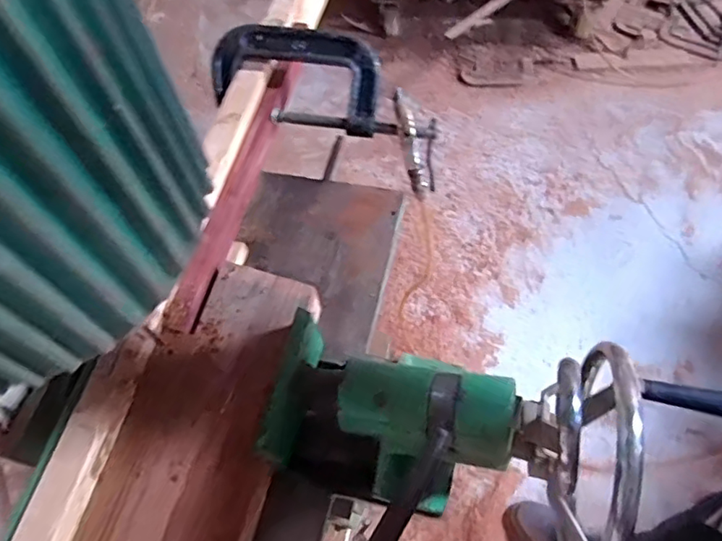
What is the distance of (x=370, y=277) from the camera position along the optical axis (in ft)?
1.903

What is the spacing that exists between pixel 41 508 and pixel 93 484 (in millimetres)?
38

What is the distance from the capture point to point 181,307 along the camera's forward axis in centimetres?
51.8

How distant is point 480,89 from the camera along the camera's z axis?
5.982 ft

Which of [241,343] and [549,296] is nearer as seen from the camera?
[241,343]

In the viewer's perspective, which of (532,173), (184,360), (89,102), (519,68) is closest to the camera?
(89,102)

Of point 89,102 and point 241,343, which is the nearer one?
point 89,102

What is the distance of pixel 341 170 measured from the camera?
1.747 metres

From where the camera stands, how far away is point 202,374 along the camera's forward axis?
0.508 m

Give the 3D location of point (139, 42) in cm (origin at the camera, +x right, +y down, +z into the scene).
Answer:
(-10.8, -11.1, 27.6)

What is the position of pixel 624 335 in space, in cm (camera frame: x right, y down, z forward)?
(65.6, 16.3, 140.8)

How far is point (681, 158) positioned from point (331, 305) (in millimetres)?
1490

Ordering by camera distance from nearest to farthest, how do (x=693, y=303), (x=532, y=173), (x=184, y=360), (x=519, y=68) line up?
(x=184, y=360) < (x=693, y=303) < (x=532, y=173) < (x=519, y=68)

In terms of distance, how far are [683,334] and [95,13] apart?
1480 millimetres

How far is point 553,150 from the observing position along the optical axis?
168.9 cm

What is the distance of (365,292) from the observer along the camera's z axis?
1.875ft

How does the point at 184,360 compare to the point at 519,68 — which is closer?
the point at 184,360

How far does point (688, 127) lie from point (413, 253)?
3.023 ft

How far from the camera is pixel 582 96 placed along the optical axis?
5.802 feet

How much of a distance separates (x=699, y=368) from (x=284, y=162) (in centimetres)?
124.1

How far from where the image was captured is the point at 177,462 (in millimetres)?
459

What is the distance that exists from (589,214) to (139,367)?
1.392 metres

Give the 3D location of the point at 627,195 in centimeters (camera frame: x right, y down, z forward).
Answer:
(75.3, -21.2, 160.0)
